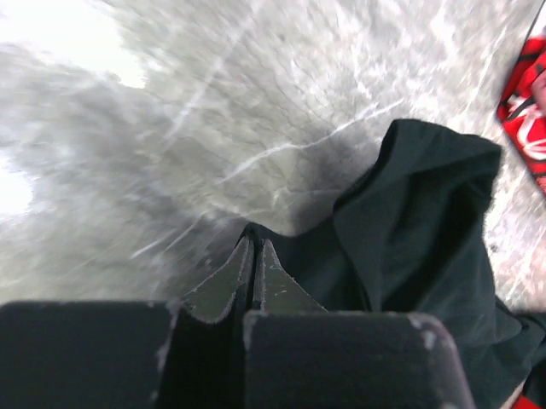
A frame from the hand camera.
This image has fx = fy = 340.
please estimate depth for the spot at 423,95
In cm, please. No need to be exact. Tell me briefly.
Close to 22 cm.
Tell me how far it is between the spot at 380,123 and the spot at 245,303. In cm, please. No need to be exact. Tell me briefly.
Looks like 17 cm.
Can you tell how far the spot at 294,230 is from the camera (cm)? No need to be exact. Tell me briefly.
About 20 cm from the camera.
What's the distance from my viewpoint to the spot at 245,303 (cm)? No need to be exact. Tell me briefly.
Somewhere near 8 cm.
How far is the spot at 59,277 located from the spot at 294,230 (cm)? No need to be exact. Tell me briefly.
Just about 12 cm.
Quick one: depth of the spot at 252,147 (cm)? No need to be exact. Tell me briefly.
Around 17 cm.
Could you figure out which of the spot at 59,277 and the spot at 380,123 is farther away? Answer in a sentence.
That's the spot at 380,123.
